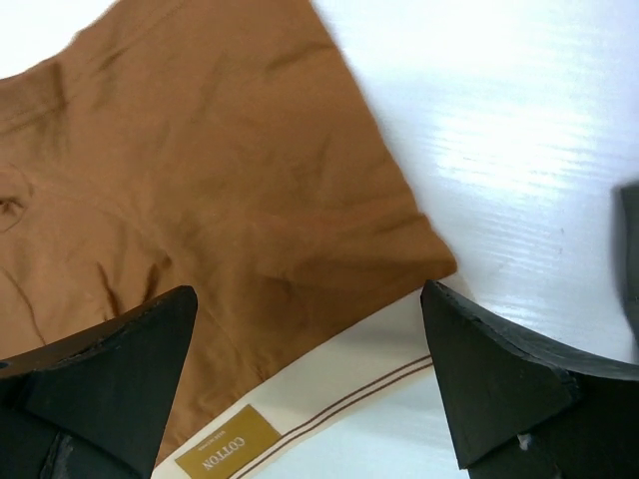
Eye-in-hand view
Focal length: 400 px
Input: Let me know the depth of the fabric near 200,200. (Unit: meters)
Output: roughly 0.174 m
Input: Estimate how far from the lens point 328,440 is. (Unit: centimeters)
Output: roughly 18.6 cm
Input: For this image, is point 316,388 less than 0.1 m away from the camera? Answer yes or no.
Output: no
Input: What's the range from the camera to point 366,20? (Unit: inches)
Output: roughly 5.8 in
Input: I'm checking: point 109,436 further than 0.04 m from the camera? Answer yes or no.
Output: yes
